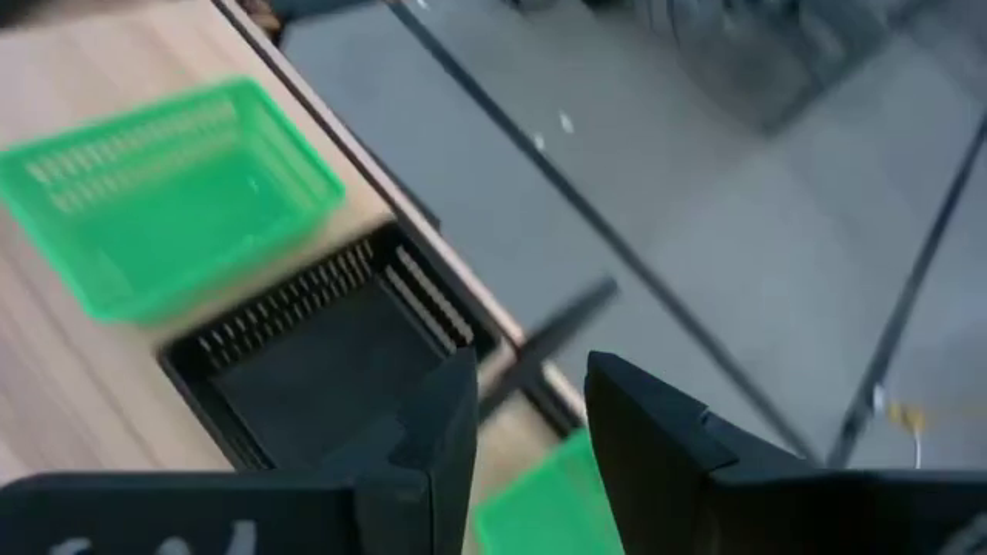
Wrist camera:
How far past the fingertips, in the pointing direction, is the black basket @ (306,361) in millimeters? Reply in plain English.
About 194 mm, forward only.

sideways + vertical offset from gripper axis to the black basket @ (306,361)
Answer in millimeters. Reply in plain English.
Move 134 mm left and 110 mm down.

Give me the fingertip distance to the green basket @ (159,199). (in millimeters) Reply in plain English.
I estimate 344 mm.

